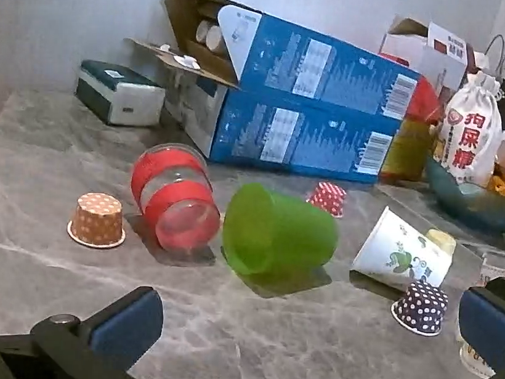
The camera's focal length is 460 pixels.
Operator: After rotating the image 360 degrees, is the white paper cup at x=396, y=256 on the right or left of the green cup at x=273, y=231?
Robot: Right
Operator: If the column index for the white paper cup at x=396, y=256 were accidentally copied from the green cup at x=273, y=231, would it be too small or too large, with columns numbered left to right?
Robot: Too small
